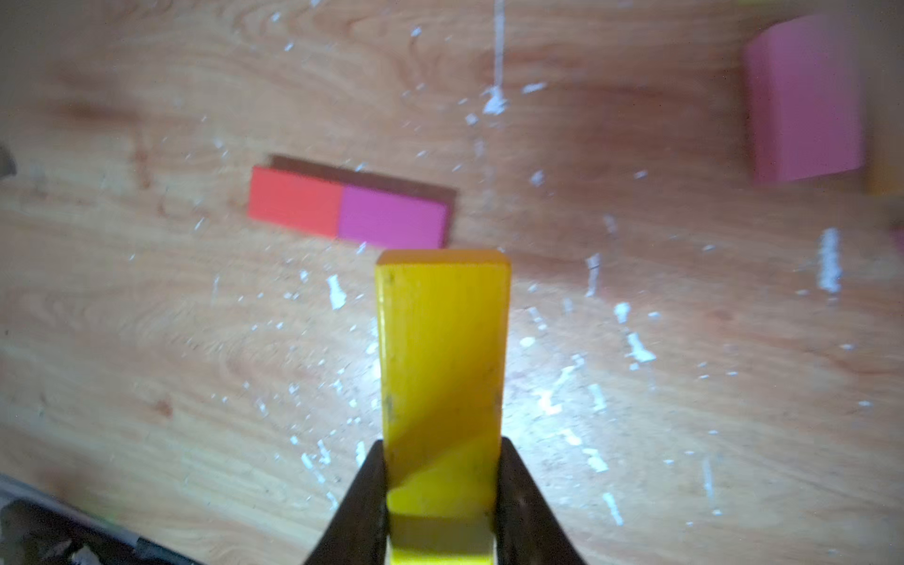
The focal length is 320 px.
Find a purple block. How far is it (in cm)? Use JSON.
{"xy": [387, 220], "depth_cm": 17.7}
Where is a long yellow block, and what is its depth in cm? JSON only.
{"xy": [440, 291], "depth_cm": 7.0}
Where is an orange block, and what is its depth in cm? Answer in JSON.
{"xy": [293, 201], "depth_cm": 18.8}
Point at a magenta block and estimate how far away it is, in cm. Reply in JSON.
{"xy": [798, 60], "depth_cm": 13.3}
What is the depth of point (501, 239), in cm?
18.1
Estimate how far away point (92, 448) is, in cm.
26.7
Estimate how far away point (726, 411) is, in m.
0.166
